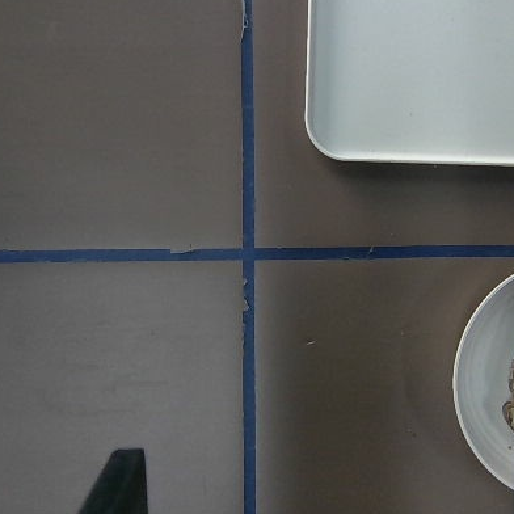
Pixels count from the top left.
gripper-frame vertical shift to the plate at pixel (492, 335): Down 0.051 metres
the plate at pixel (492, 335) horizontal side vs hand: Right
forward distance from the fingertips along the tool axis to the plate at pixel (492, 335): 0.332 metres
